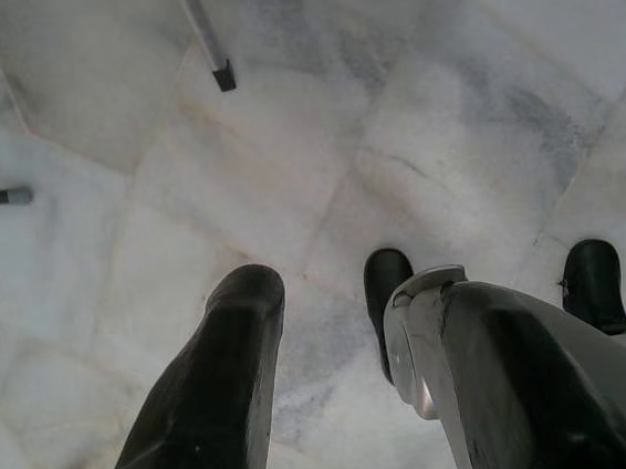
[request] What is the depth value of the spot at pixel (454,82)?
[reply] Roughly 60.7 cm.
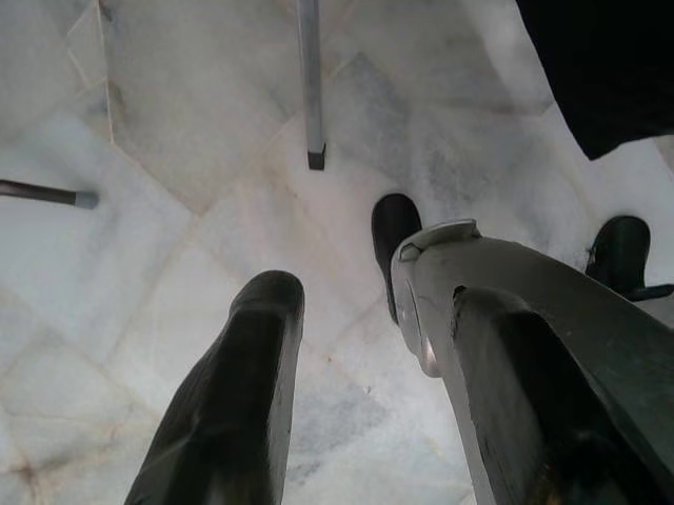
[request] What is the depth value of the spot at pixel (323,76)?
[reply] Roughly 59.9 cm.
